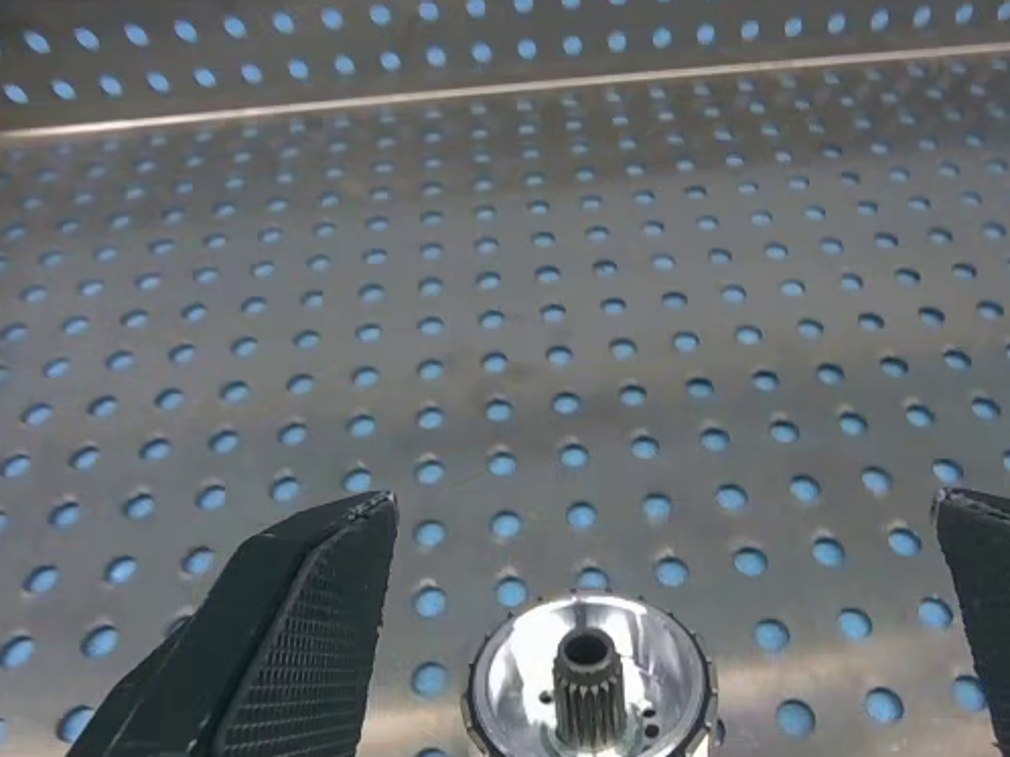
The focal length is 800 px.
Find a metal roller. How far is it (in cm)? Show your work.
Position in the image: (589, 705)
Edge pixels: (469, 737), (712, 737)
Span in the image = 712 - 469 = 243 px
Actual span: about 4.6 cm
Distance from the camera = focal length * actual span / span in the image = 800 * 4.6 / 243 = 15.1 cm
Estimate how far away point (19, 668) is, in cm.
19.7
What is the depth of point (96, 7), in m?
0.32
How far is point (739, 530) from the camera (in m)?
0.22
